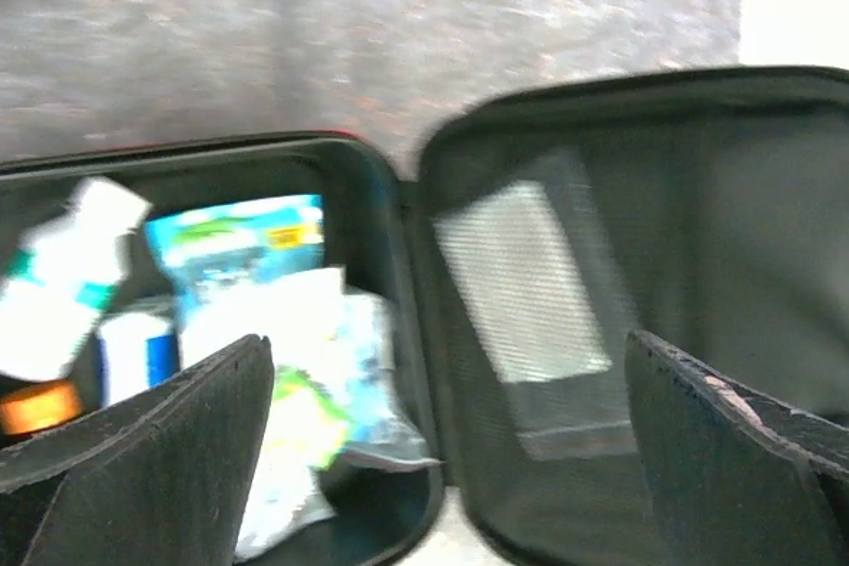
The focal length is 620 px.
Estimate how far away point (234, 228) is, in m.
0.35
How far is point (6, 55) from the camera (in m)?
0.32
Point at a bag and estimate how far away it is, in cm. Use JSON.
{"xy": [696, 207], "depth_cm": 22.7}
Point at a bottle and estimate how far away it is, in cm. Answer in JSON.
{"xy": [27, 331], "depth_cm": 30.1}
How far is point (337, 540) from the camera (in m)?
0.37
